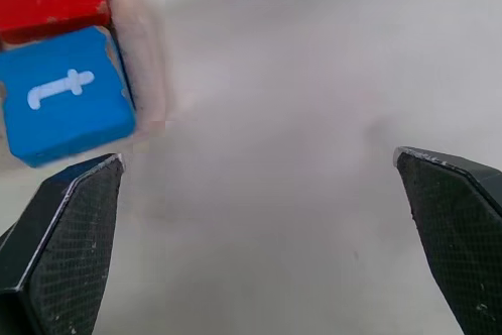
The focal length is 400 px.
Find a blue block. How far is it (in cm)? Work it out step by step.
Position in the image: (67, 101)
Edge pixels: (4, 113), (124, 80)
Size in the image = sqrt((124 - 4)^2 + (113 - 80)^2) = 124 px
Physical size ≈ 3.1 cm
Distance from the camera = focal length * physical size / size in the image = 400 * 3.1 / 124 = 10.0 cm
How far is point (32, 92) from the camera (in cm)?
10.1
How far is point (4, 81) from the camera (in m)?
0.101
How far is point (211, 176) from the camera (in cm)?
11.3
